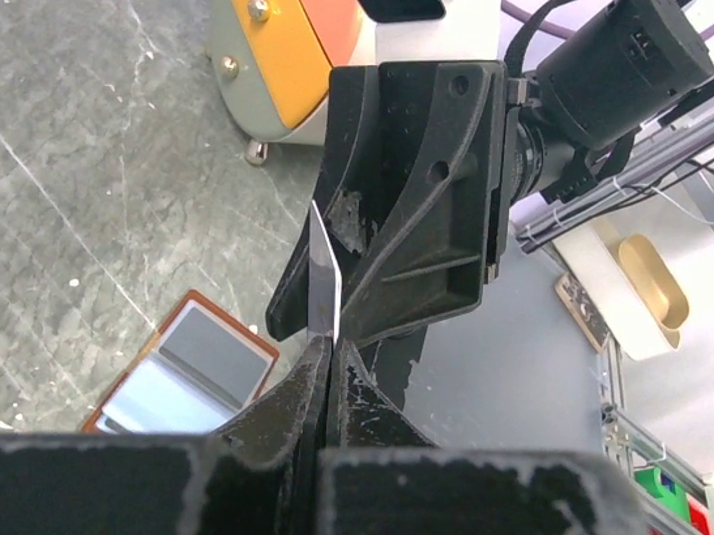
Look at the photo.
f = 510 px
The depth of the spot at [206, 41] exceeds that of the spot at [270, 356] by 13.0 centimeters.
The camera depth at the spot at [406, 13] is 22.1 centimeters.
Comparing how far the spot at [188, 140] and the spot at [179, 465] are from the camera, the farther is the spot at [188, 140].
The spot at [60, 522] has a depth from the camera of 2.9 centimeters.
Measured from the camera, the spot at [54, 136] is 45.9 centimeters away.
The segment joining the spot at [270, 356] and the spot at [179, 465] has a length of 45.8 centimeters.
The direct distance between the spot at [60, 522] and the spot at [206, 41] works out to 66.3 centimeters.
